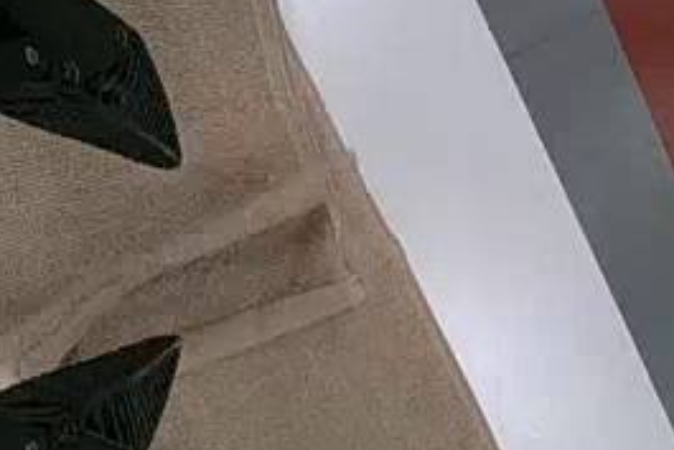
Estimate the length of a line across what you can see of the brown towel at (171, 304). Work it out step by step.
True size ≈ 18.3 cm
Edges: (18, 378), (374, 208)
Size in the image = √((374 - 18)² + (378 - 208)²) = 395 px
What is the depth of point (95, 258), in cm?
23.4
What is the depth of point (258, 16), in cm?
26.4
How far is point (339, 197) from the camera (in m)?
0.298
